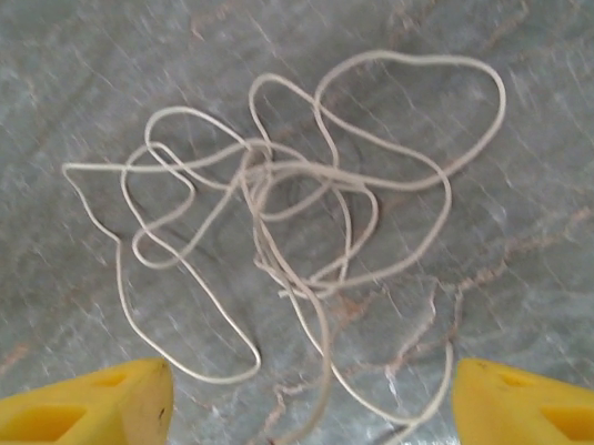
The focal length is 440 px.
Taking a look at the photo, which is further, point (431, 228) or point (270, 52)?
point (270, 52)

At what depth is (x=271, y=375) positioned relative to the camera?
180mm

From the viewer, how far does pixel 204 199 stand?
7.53 inches

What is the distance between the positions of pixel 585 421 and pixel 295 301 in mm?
116

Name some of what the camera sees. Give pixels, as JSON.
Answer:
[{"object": "tangled white cable", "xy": [295, 208]}]

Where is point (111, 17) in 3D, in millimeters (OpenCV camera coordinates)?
(-90, -100, 211)

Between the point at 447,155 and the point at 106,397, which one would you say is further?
the point at 447,155

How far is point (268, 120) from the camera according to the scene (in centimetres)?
17.8

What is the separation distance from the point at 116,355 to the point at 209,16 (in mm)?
165

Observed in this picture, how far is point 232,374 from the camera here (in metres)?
0.187

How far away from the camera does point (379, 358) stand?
0.529ft

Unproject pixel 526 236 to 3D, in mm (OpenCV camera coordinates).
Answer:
(76, 5, 140)

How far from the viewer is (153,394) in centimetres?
8.2

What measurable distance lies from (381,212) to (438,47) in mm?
62

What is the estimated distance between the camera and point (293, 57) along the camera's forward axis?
17.3 cm

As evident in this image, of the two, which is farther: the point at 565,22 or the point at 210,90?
the point at 210,90

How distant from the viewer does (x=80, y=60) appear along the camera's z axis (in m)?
0.220

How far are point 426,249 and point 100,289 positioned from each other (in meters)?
0.159
